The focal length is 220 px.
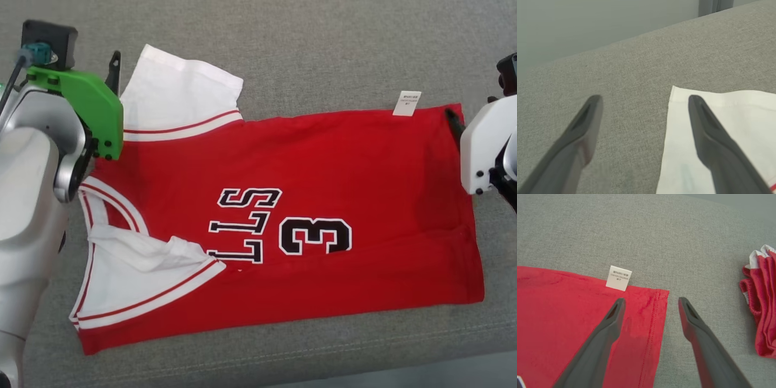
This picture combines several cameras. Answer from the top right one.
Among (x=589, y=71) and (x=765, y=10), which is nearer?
(x=589, y=71)

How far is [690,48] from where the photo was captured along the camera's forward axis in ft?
0.926

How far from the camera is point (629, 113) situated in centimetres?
23.2

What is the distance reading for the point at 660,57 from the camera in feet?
0.909

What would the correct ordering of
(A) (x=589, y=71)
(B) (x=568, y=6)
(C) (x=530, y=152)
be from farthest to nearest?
(B) (x=568, y=6) → (A) (x=589, y=71) → (C) (x=530, y=152)

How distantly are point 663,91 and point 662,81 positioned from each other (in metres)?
0.016

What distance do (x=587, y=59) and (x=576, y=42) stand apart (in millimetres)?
326

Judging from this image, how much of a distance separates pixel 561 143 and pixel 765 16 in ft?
1.075

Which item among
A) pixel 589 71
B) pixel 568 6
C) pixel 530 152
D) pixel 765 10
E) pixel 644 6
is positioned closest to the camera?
pixel 530 152

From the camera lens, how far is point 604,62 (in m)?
0.290

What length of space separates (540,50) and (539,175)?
1.980 ft

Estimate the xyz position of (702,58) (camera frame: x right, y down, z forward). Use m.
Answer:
(0.069, -0.047, 0.265)

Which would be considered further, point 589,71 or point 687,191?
point 589,71

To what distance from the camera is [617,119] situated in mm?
230

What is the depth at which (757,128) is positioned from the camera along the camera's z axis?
0.633 feet

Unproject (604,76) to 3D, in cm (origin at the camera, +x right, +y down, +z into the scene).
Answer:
(-5.3, -2.6, 27.1)

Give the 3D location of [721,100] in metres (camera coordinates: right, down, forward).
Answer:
(0.076, 0.004, 0.219)

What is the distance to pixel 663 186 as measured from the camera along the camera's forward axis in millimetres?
181

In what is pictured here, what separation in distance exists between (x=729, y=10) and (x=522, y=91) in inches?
13.23

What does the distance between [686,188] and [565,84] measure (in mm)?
193

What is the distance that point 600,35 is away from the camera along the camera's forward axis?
598 millimetres

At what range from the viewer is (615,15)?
0.562 m

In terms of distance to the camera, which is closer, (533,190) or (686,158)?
(533,190)
